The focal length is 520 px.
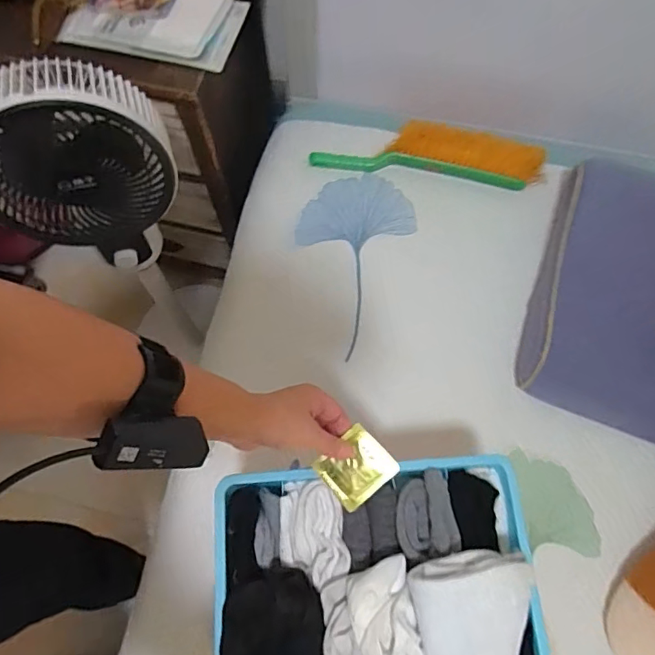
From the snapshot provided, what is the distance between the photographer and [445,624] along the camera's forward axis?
1.483ft

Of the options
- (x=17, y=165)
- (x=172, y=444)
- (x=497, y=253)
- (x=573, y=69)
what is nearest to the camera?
(x=172, y=444)

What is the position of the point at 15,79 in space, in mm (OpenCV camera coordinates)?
(-325, -258, 536)

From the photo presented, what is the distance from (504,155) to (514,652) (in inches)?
25.44

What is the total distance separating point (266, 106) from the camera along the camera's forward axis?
2.706 ft

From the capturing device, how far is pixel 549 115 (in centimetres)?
113.2

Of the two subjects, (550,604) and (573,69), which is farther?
(573,69)

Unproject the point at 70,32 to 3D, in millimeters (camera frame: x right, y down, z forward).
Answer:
(-328, -376, 658)

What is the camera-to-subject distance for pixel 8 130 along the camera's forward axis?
0.520 meters

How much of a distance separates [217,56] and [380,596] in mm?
639

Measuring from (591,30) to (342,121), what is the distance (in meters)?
0.545

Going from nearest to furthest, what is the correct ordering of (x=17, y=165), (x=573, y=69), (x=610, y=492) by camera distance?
(x=17, y=165)
(x=610, y=492)
(x=573, y=69)

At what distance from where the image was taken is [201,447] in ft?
1.207

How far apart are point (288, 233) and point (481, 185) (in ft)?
1.013

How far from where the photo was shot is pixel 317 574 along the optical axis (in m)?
0.496

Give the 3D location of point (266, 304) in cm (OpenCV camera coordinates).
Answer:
(-9.3, -3.5, 78.5)

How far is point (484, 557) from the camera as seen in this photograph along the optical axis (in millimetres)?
471

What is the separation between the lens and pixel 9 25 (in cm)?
68.2

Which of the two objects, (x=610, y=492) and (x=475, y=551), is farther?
(x=610, y=492)

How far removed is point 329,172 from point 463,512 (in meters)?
0.545

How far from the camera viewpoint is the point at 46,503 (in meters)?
1.093

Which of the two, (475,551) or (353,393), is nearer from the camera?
(475,551)

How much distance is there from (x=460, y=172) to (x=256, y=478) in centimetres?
56.1
